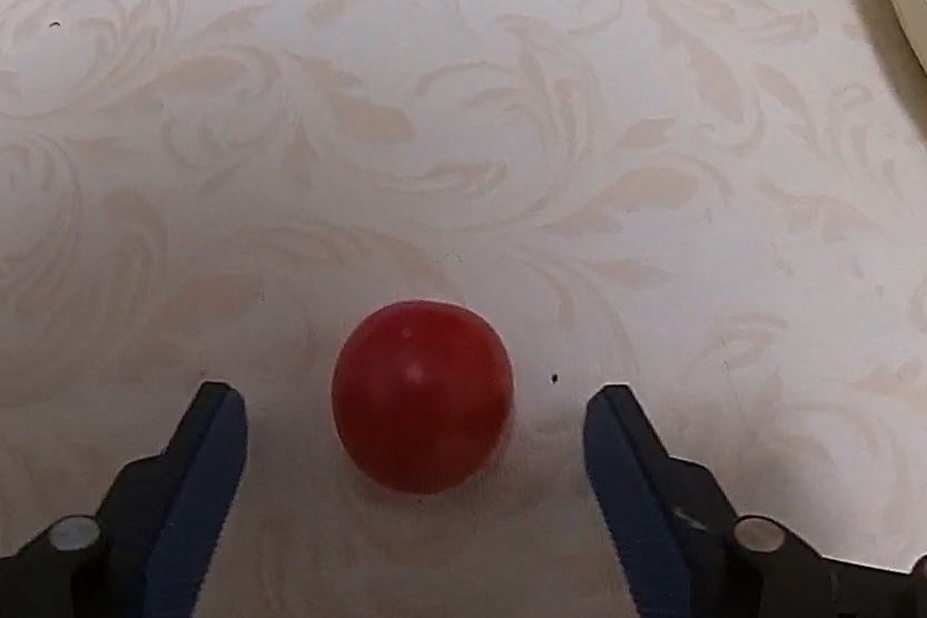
Tell me the distance from the viewpoint to the red fruit at column 424, row 379. 107 mm.
In the real world, how wide is the red fruit at column 424, row 379? 30 mm.
